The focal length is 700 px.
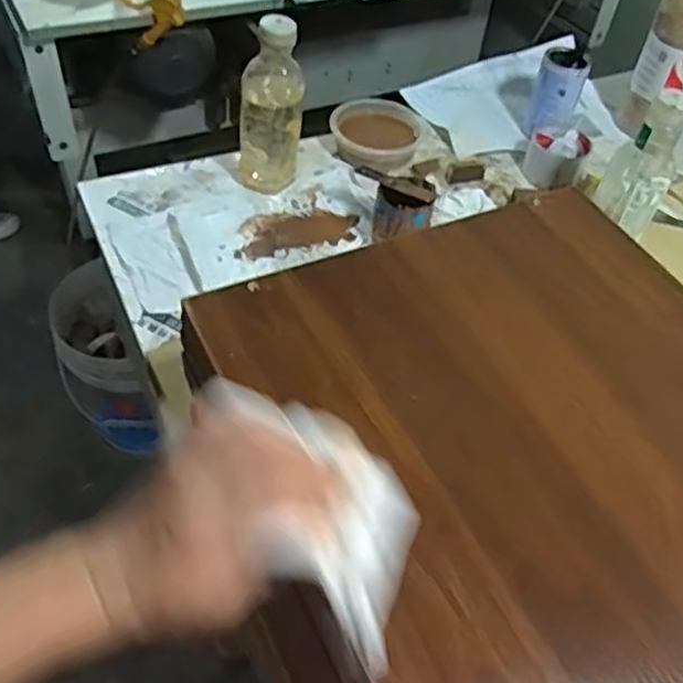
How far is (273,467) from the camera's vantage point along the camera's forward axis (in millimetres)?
362

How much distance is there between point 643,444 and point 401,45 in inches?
70.04

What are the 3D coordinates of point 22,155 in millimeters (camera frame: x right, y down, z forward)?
(-893, -523, 1980)

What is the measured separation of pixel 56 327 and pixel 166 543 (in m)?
1.245

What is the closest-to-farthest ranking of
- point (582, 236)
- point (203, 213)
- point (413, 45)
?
point (582, 236), point (203, 213), point (413, 45)

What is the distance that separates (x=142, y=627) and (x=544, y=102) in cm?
85.8

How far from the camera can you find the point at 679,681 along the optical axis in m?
0.343

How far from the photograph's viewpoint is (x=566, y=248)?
1.745 feet

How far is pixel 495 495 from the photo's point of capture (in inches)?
15.83

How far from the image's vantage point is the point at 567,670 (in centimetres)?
34.4

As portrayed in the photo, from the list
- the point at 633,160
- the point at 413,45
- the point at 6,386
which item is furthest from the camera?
the point at 413,45

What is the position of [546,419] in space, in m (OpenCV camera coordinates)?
(0.127, 0.049, 0.432)

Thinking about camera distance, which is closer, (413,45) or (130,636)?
(130,636)

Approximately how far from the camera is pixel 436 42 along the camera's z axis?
6.576 feet

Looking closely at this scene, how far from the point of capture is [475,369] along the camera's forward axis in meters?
0.454

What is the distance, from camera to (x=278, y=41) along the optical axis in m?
0.753

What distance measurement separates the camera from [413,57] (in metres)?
2.004

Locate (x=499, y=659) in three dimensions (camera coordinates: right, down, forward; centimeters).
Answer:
(7.8, 15.6, 34.5)

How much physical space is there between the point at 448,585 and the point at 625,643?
0.302 feet

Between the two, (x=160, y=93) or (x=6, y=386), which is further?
(x=6, y=386)

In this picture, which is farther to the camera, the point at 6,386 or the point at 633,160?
the point at 6,386

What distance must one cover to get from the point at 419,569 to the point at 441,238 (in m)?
0.259

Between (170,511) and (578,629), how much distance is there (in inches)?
8.55
